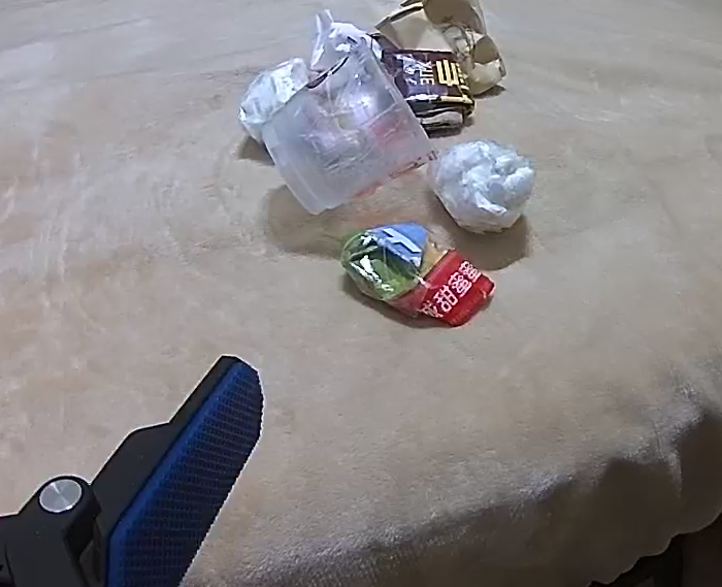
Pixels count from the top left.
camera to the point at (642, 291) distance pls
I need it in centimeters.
Roughly 30.4 centimetres from the viewpoint.

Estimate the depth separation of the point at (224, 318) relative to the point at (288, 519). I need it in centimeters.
Looks like 6.8 centimetres.

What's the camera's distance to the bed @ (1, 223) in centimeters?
Approximately 34.3 centimetres.

